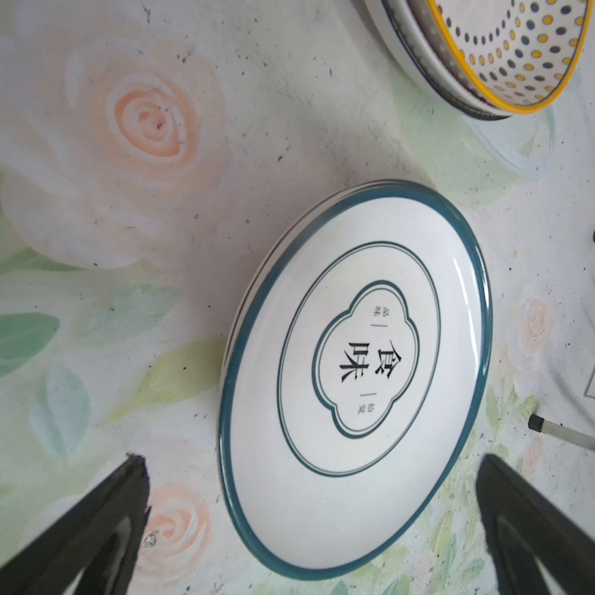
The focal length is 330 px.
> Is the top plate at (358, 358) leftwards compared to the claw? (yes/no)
No.
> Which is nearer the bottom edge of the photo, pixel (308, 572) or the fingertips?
Pixel (308, 572).
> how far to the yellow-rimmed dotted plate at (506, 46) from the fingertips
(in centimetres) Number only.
26.3
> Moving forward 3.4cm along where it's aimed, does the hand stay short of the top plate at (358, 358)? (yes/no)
Yes.
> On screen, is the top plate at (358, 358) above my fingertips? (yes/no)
Yes.
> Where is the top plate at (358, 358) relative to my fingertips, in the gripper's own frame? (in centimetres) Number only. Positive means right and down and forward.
2.4, 2.1, 7.8
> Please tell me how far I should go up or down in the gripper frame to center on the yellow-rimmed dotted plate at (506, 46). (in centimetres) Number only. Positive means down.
-12.1
